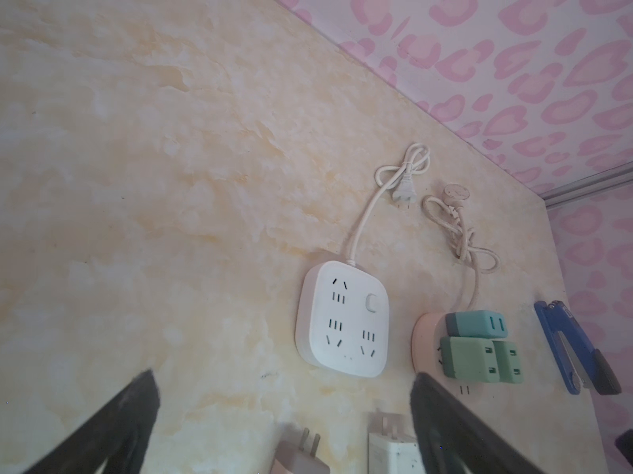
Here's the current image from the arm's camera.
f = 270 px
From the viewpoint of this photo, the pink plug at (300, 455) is 8.4 inches away.
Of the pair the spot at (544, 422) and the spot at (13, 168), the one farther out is the spot at (544, 422).
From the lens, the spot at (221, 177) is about 10.5 inches away.
